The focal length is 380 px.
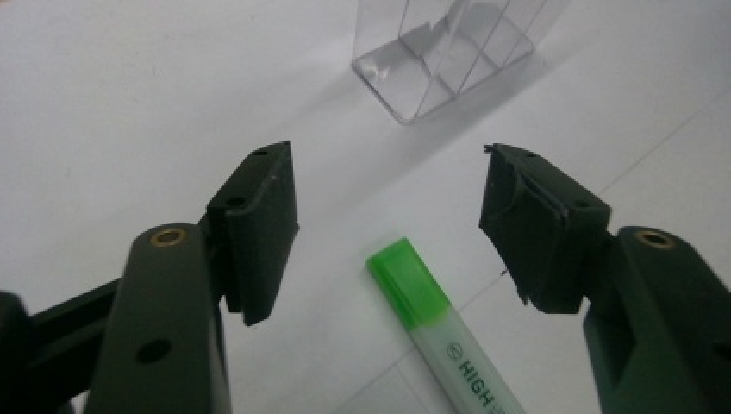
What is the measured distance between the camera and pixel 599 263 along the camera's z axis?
8.1cm

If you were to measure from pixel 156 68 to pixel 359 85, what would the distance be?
0.121 meters

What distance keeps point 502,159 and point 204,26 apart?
0.217 meters

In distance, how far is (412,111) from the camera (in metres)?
0.231

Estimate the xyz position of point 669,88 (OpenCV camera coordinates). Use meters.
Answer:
(0.220, -0.086, 0.268)

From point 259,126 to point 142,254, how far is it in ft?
0.501

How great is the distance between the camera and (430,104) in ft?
0.763

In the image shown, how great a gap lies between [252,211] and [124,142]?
16.3cm

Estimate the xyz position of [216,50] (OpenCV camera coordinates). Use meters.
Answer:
(-0.092, -0.096, 0.229)

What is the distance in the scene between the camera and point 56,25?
22.2cm

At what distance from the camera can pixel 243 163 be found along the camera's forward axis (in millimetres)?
99

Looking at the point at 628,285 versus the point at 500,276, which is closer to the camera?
the point at 628,285

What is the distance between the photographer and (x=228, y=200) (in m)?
0.082

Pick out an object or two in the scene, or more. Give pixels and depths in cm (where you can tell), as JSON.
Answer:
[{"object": "clear box", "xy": [457, 52]}, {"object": "highlighter", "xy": [440, 333], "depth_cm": 16.9}]

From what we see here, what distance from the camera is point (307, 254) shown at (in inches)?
7.42

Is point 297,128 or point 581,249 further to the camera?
point 297,128

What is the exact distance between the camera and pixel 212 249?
8.0 cm

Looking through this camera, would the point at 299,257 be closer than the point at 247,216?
No
